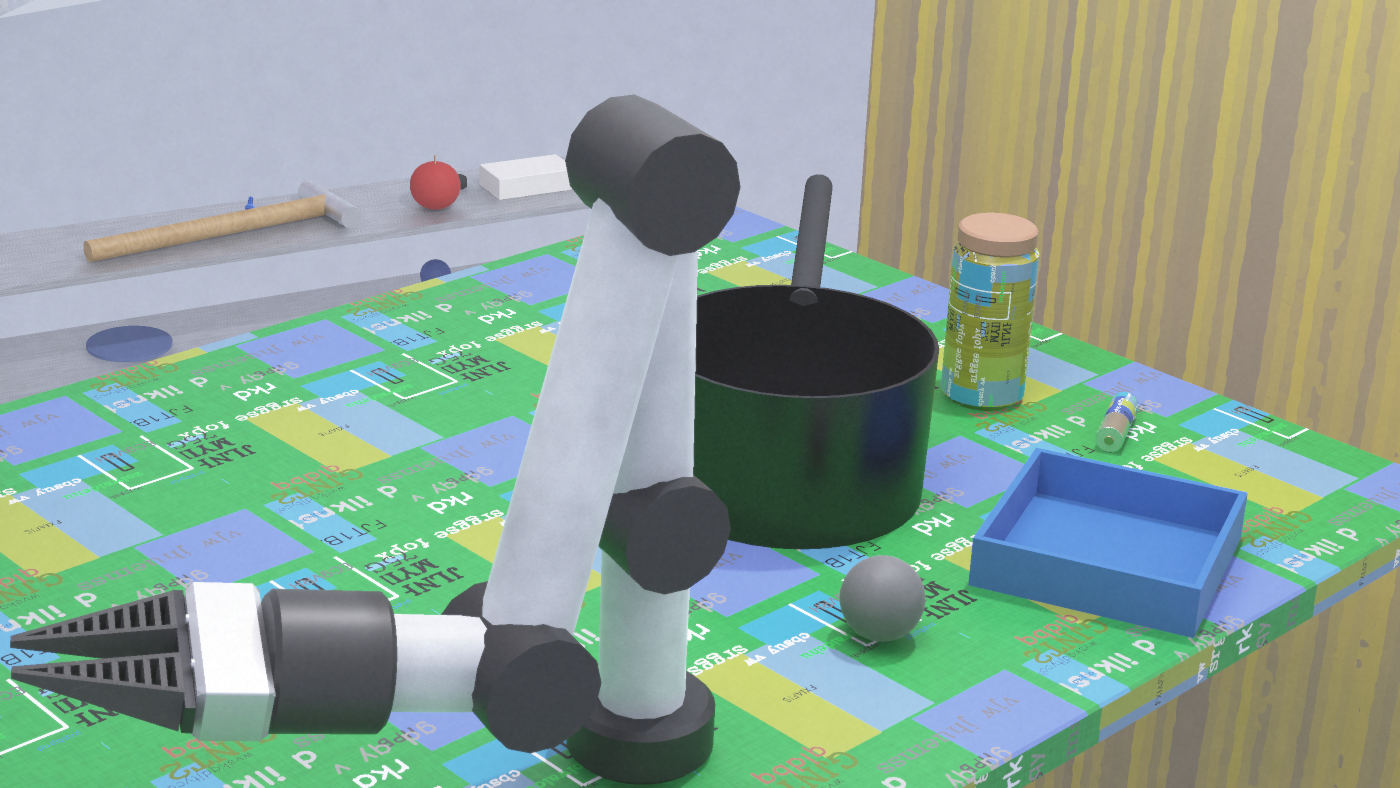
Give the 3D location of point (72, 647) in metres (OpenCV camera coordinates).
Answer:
(-0.310, 0.125, 1.156)

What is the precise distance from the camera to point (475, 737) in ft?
4.49

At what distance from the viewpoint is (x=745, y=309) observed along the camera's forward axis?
172.3 centimetres

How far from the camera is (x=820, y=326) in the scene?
5.682 ft

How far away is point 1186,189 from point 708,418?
717 mm

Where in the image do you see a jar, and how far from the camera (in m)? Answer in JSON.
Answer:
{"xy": [990, 311], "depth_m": 1.772}

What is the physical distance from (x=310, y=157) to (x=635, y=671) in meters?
3.88

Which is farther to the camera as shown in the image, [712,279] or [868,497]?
[712,279]

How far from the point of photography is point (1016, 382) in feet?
5.92

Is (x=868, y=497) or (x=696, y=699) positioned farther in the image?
(x=868, y=497)

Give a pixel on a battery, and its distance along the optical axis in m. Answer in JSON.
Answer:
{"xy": [1116, 422], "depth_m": 1.754}

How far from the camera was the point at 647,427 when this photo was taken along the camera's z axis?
1251 millimetres

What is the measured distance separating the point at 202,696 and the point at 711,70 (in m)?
4.74

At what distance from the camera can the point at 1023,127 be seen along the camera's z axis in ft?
7.30

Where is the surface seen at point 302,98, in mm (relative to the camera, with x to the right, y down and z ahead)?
(-923, -686, 5430)

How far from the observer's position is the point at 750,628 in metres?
1.50

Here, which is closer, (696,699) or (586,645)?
(696,699)

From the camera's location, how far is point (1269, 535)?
164.2cm

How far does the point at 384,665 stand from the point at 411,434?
0.58 meters
